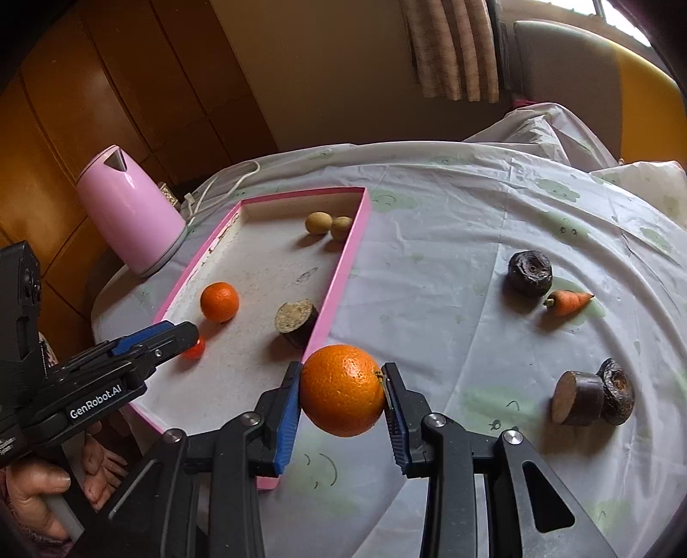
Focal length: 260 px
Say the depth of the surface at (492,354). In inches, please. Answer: 6.5 in.
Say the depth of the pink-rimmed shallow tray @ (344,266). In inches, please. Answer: 8.9 in.
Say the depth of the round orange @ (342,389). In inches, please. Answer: 3.8 in.
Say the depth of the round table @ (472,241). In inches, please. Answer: 9.2 in.
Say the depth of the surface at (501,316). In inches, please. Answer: 7.1 in.
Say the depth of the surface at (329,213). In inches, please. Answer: 12.3 in.
